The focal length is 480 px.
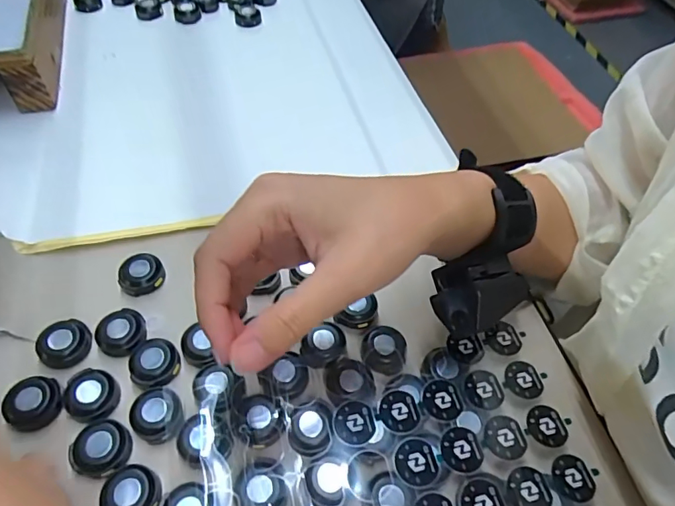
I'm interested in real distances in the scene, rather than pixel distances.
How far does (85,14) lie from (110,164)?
0.596 feet

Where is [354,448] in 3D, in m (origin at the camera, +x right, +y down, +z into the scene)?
(0.009, 0.110, 0.269)

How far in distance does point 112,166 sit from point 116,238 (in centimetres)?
33.7

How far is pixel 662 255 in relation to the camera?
0.207 m

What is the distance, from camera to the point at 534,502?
0.256 m

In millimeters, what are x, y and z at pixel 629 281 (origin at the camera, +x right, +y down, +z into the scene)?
(138, 14, 225)

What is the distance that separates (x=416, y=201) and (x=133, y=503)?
21.3cm

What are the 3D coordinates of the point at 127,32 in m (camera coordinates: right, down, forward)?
(-0.236, -0.248, 0.539)

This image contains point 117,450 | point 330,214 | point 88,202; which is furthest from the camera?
point 88,202

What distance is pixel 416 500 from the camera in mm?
255

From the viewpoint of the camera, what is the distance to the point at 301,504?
9.99 inches

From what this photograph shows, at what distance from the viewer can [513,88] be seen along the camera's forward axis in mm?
947

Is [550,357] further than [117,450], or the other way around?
[550,357]

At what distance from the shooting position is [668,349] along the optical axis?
218 millimetres

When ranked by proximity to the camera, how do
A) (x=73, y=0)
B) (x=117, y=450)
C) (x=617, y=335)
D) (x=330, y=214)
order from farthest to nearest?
(x=73, y=0) → (x=117, y=450) → (x=617, y=335) → (x=330, y=214)

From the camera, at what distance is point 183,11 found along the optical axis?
1.771 ft

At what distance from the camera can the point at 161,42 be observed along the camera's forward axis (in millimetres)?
547

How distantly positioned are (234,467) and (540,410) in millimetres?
181

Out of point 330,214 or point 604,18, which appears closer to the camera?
point 330,214

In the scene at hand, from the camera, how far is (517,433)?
0.277 metres

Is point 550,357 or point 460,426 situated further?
point 550,357

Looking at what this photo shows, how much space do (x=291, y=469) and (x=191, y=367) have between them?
3.58 inches

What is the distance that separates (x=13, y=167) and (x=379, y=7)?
0.649 meters
